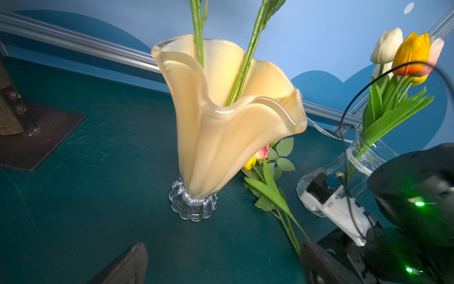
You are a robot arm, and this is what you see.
If this photo were rotated a full 360 degrees, would the amber fluted vase @ (223, 133) end up to the right or left of the yellow tulip @ (413, 50)?
Left
Going from the top of the image toward the bottom, which do you get to later: the amber fluted vase @ (223, 133) or the yellow tulip @ (413, 50)?
The amber fluted vase
Turning the image 90 degrees counterclockwise, in which half would the yellow tulip @ (413, 50) land, bottom or top?
Top
In pixel coordinates where y counts downward from the top row, which of the yellow tulip @ (413, 50) or the amber fluted vase @ (223, 133) has the smaller y value?
The yellow tulip
